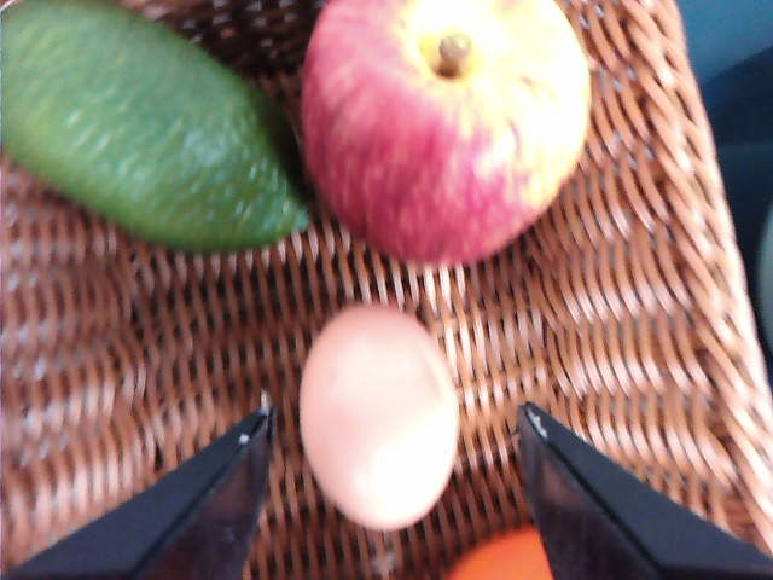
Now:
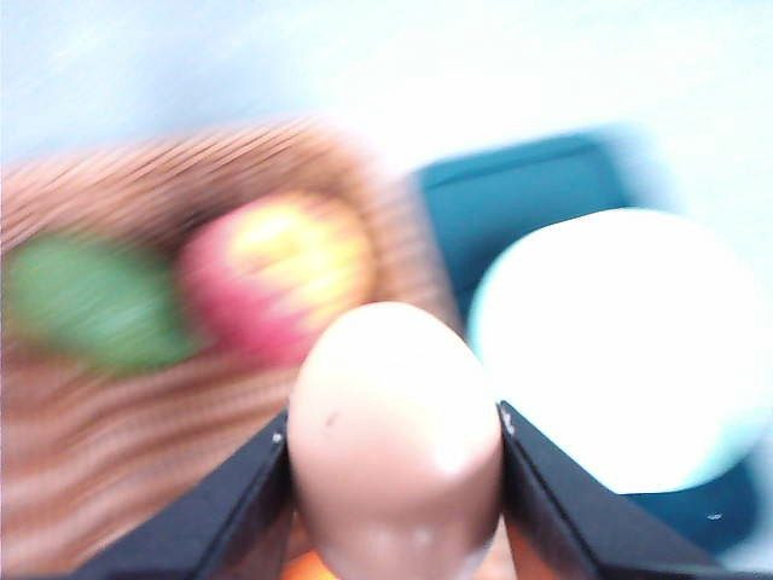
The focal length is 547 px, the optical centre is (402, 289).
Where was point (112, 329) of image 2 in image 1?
[200, 173]
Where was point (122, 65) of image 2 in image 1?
out of view
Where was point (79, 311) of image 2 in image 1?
[142, 135]
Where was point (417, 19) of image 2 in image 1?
out of view
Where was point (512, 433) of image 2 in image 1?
on the gripper
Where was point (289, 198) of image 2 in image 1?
out of view
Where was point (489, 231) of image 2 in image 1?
out of view
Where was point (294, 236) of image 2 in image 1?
[536, 16]
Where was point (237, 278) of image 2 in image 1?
[430, 94]
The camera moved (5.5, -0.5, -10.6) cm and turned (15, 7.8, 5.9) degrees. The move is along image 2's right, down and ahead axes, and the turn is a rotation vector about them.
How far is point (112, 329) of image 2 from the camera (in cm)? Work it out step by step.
In image 1: (200, 173)
Lens distortion: small
With the camera's turn undone = (200, 173) rotated by (-15, -7.8, -5.9) degrees = (110, 341)
Shift in y = 341 - 329 = 12 px
Pixels from centre = 341 - 289 = 52 px
Depth = (focal length · move down - pixels from centre · move ahead) / shift = (547 · (-0.5) - 52 · (-10.6)) / 12 = (-273.5 - (-551.2)) / 12 = 277.7 / 12 = 23.1 cm
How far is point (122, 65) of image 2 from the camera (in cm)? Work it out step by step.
In image 1: out of view, so can't triangulate
Depth ≈ 33.3 cm
